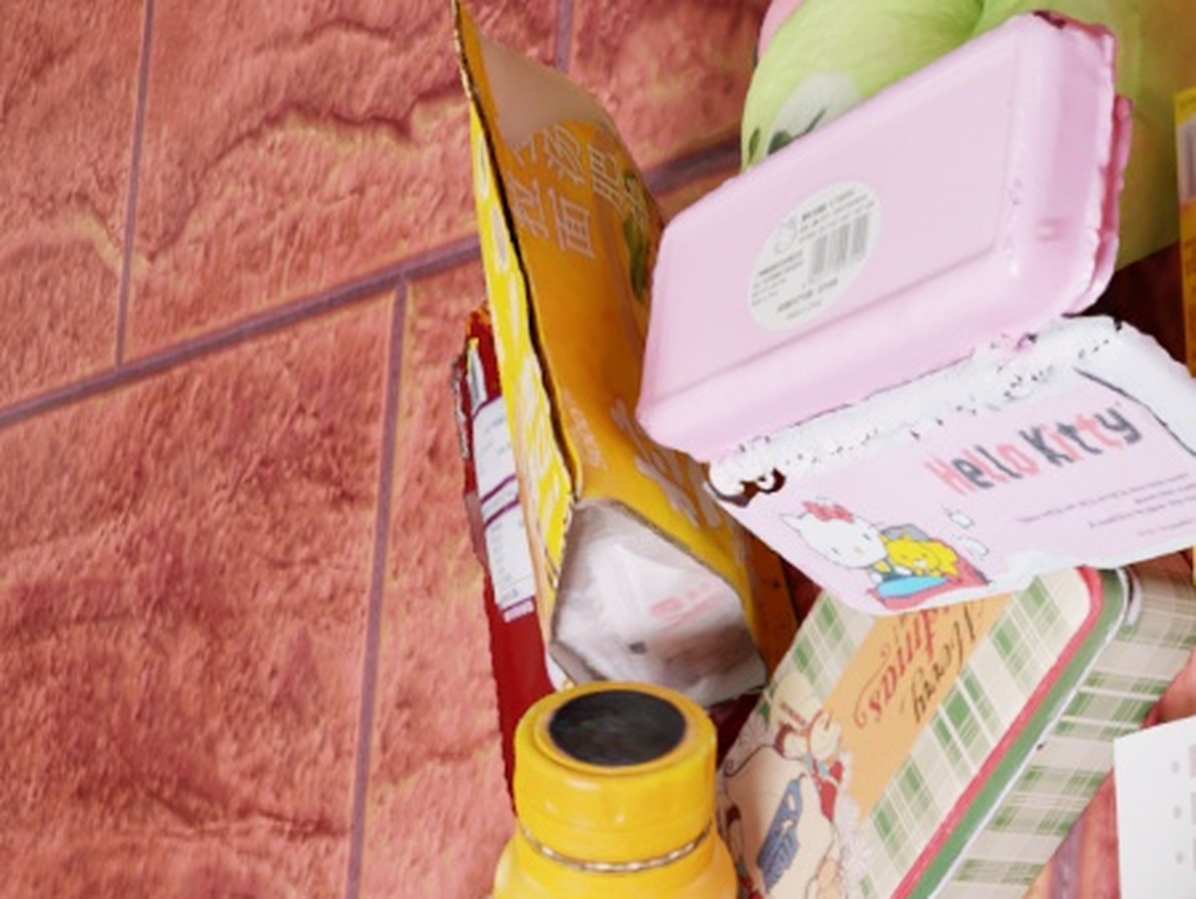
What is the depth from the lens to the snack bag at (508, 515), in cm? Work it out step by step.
Edges: (456, 355), (511, 770)
Real size parallel to the image plane ≈ 15.9 cm
Apparent size = √((511 − 456)² + (770 − 355)²) = 419 px
Focal length ≈ 2440 px
Distance from the camera = focal length × real size ÷ apparent size = 2440 × 15.9 ÷ 419 = 92.6 cm
